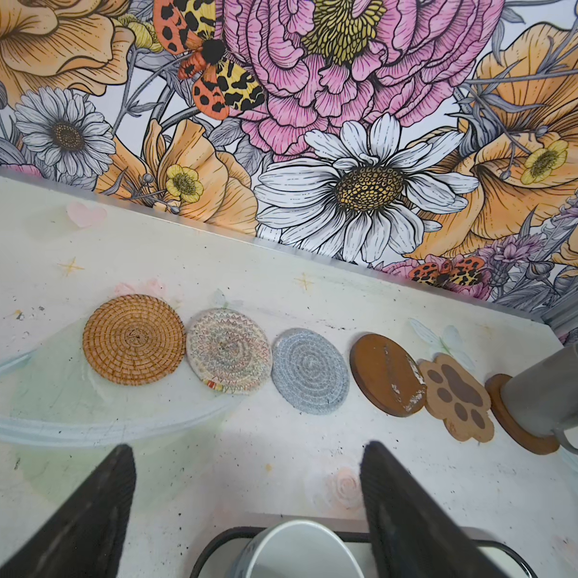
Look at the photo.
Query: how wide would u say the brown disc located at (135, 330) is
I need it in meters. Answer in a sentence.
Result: The brown disc located at (135, 330) is roughly 0.105 meters across.
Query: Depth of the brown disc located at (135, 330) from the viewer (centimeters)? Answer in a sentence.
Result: In camera coordinates, the brown disc located at (135, 330) has a depth of 36.4 centimeters.
